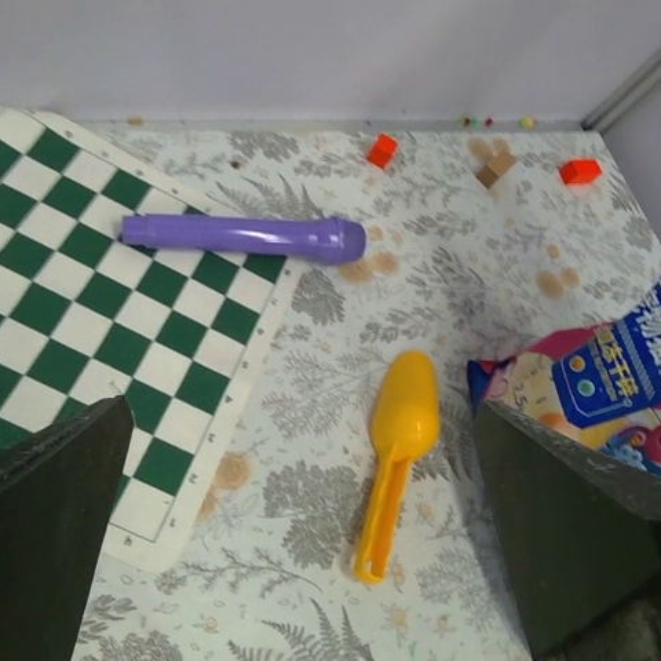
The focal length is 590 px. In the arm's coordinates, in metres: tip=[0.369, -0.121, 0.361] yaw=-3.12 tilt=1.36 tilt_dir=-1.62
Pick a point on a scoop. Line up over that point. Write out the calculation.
Scoop: at (405, 420)
Spot straight below the gripper: (141, 562)
Gap right in the picture ≈ 0.210 m
Gap up in the picture ≈ 0.125 m
Picture right, in the arm's axes = (cos(yaw), sin(yaw)) = (cos(-3.12), sin(-3.12)) = (-1.000, -0.022)
Picture up, in the arm's axes = (-sin(yaw), cos(yaw)) = (0.022, -1.000)
Move = gap right · picture right + gap up · picture up = 0.210 · (-1.000, -0.022) + 0.125 · (0.022, -1.000) = (-0.207, -0.130) m
Goal = tip + move = (0.369, -0.121) + (-0.207, -0.130) = (0.162, -0.251) m
Distance to move = √((-0.207)² + (-0.130)²) = 0.244 m
Lined up to begin with (within 0.02 m)? 0.244 ≥ 0.02, so no
